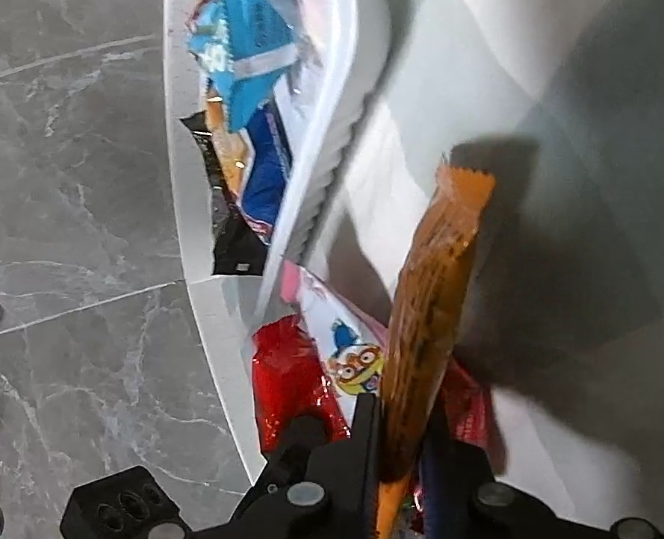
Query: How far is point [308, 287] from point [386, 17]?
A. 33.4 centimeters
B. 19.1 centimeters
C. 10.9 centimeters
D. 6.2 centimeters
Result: C. 10.9 centimeters
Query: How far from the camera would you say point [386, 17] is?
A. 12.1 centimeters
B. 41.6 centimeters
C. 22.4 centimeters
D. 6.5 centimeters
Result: A. 12.1 centimeters
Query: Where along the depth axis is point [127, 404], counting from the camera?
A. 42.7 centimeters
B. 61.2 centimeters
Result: B. 61.2 centimeters
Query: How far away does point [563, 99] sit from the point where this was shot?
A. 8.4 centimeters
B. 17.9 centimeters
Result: A. 8.4 centimeters
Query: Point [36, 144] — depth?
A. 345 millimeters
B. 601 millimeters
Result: A. 345 millimeters
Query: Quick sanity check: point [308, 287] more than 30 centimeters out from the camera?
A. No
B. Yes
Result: A. No
